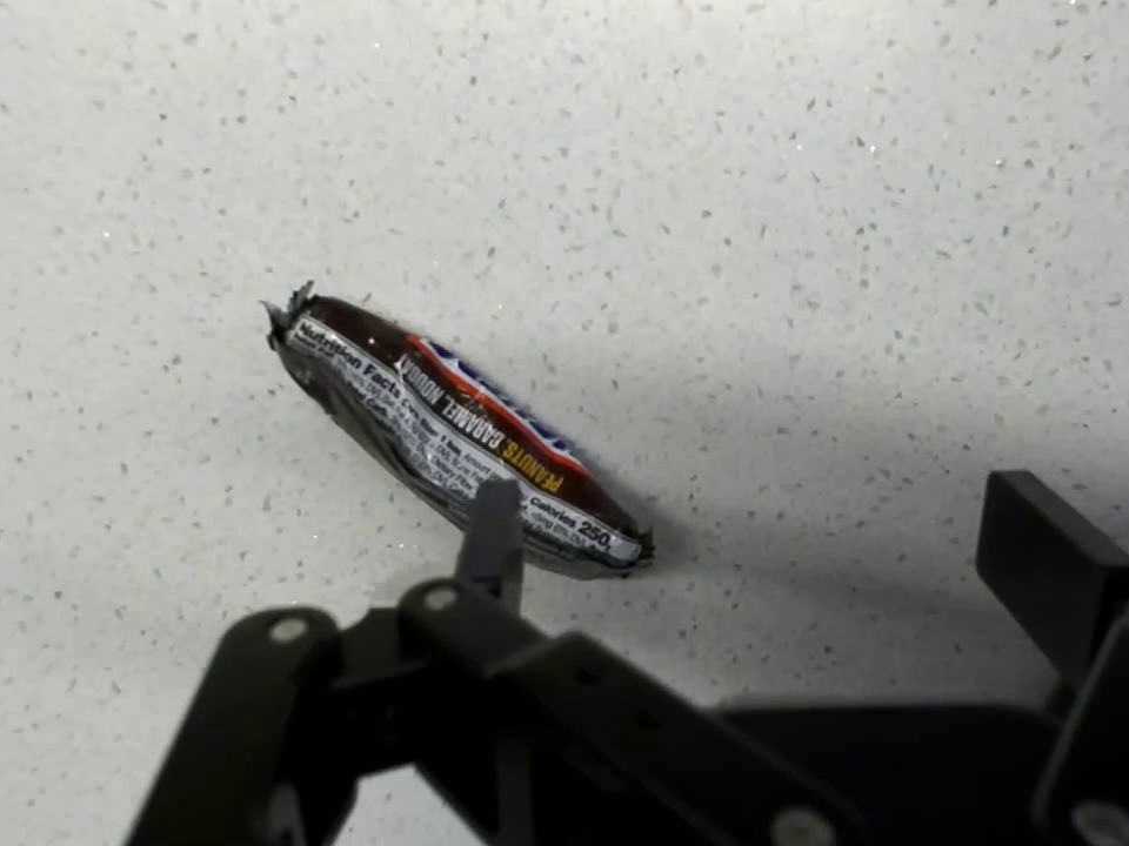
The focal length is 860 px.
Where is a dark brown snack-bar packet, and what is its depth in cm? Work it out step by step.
Location: (412, 401)
Endpoints: (289, 303), (623, 573)
Size in the image = √((623 − 289)² + (573 − 303)²) = 429 px
True size ≈ 11.8 cm
Distance from the camera = focal length × true size ÷ size in the image = 860 × 11.8 ÷ 429 = 23.7 cm
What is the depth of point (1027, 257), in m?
0.236
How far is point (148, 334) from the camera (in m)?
0.264
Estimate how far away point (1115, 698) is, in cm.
8.4
